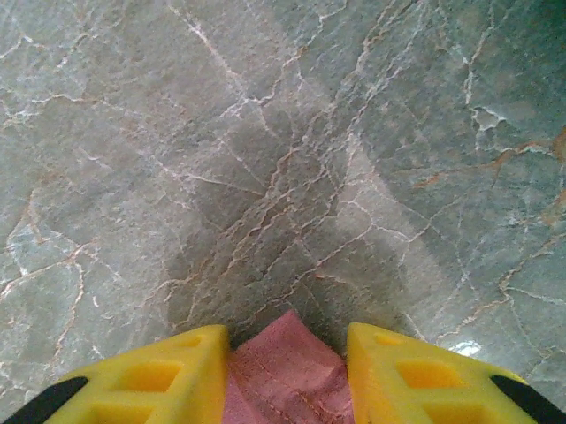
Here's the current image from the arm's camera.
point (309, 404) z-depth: 95 mm
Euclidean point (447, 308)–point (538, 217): 33 mm
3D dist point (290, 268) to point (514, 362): 68 mm
